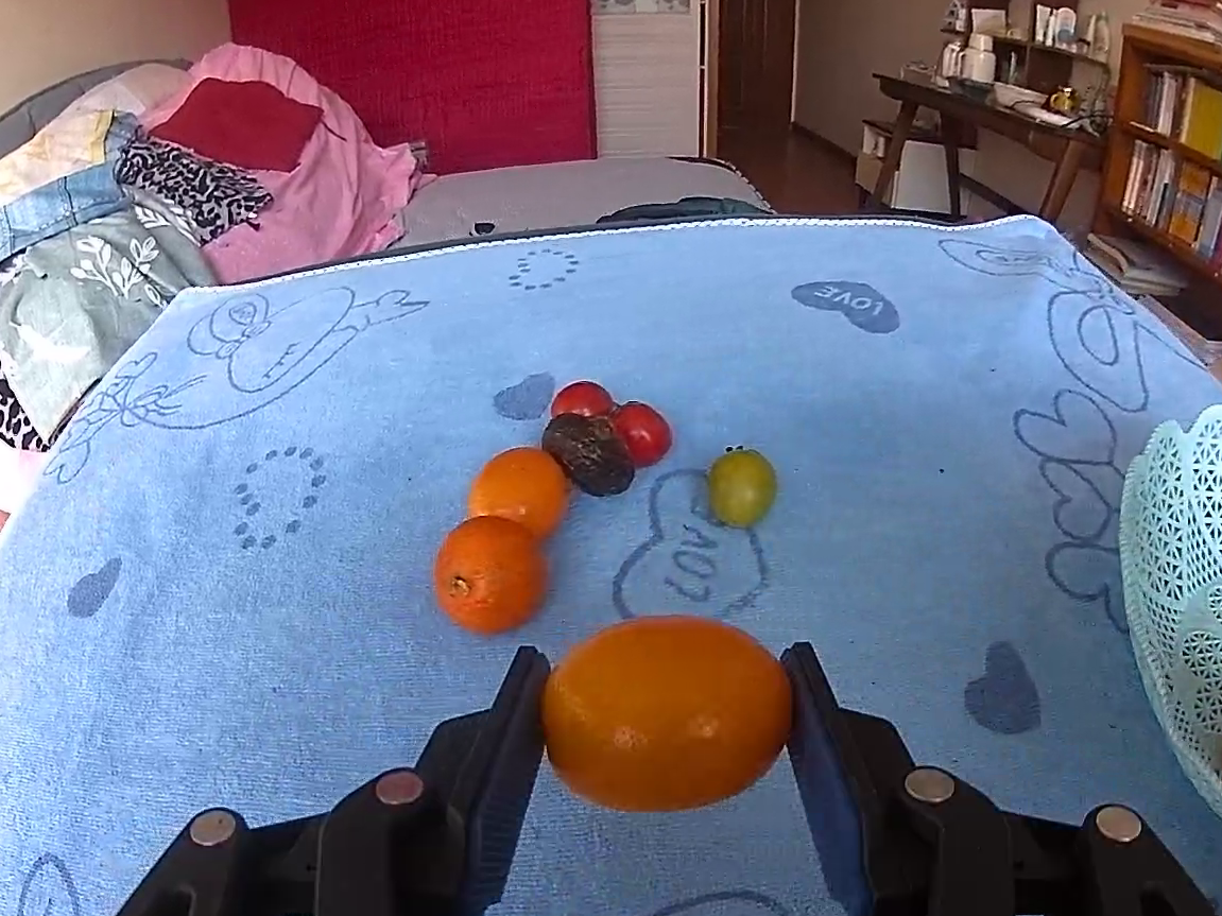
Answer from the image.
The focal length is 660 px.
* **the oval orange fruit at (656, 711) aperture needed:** 4cm.
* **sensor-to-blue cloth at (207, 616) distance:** 21cm.
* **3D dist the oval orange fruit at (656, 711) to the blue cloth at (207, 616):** 21cm.
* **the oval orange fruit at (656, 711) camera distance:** 10cm.
